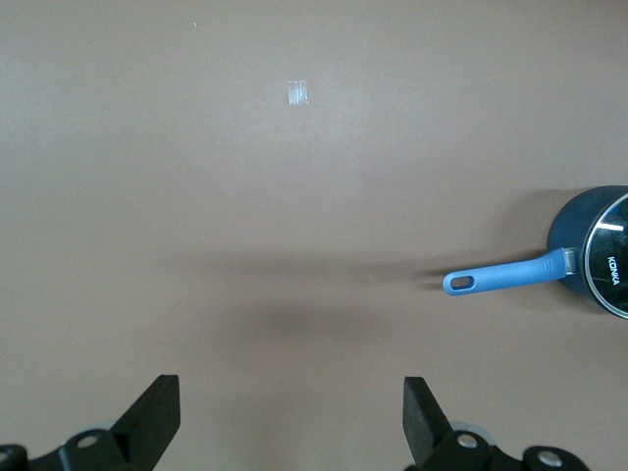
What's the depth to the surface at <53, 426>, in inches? 24 in.
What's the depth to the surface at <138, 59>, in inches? 20 in.
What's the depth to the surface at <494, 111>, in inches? 20 in.
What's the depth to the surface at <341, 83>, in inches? 20 in.
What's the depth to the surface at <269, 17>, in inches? 19 in.
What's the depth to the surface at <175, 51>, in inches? 20 in.
